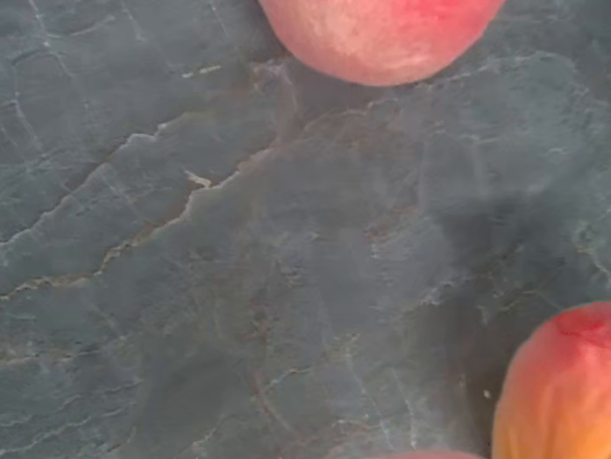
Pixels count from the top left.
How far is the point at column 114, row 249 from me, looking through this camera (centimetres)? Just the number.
17.3
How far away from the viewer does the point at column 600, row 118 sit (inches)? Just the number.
7.9
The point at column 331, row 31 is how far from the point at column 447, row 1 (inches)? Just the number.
1.1
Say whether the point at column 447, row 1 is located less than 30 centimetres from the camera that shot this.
Yes.
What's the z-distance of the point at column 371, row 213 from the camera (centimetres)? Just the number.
18.4
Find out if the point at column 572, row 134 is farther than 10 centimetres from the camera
Yes.
